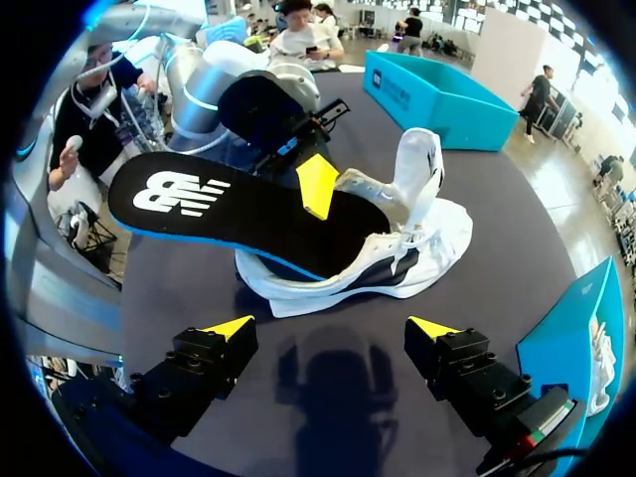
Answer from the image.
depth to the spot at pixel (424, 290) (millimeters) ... 247
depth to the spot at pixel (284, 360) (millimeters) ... 211
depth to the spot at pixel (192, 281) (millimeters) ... 254
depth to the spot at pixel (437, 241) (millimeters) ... 206
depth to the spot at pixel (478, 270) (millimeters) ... 256
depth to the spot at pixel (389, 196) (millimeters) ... 195
